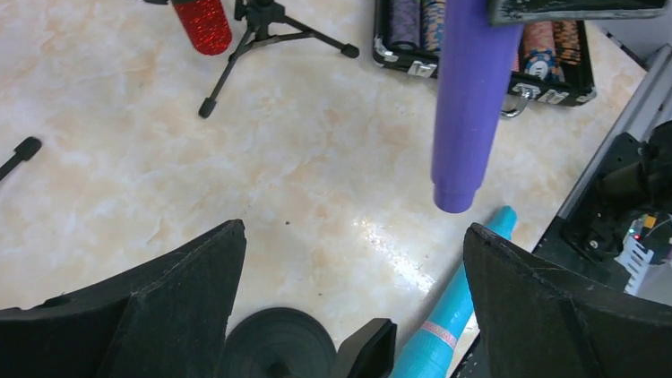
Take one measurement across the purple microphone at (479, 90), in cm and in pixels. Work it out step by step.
Physical span ≈ 3.1 cm
Edge pixels: (438, 87), (505, 92)
Span in the image = √((505 - 438)² + (92 - 87)²) = 67 px
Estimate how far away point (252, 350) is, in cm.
33.9
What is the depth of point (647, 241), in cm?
49.1
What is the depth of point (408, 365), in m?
0.351
